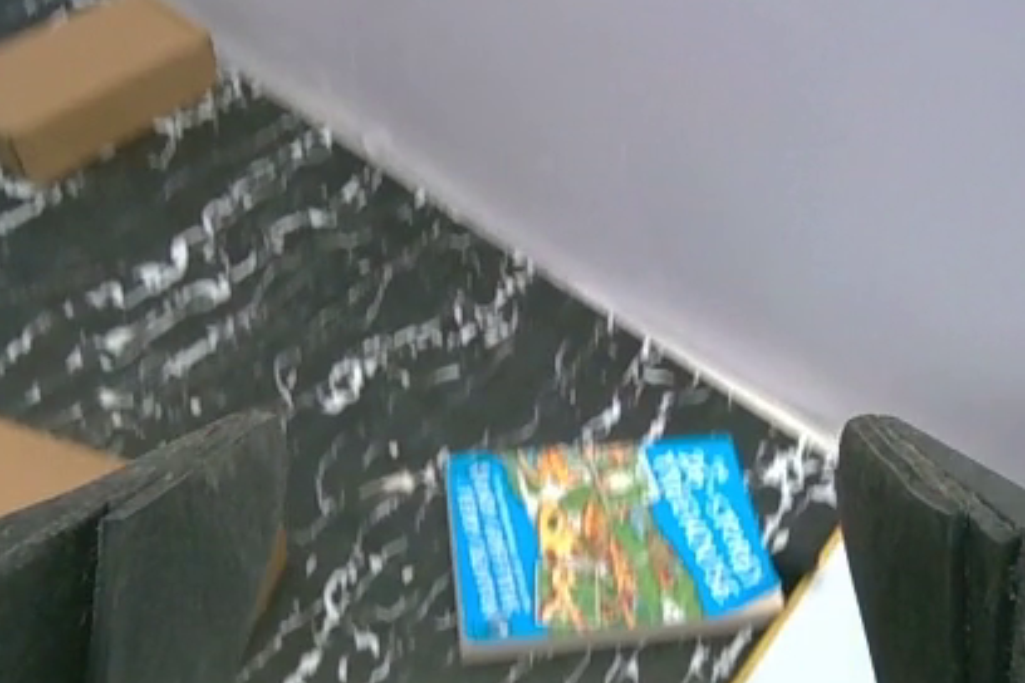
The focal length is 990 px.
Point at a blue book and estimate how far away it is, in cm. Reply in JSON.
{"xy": [589, 546], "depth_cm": 62.1}
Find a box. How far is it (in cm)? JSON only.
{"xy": [74, 84], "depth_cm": 76.0}
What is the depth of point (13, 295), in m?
0.694
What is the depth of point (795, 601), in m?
0.617
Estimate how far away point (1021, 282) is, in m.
0.594
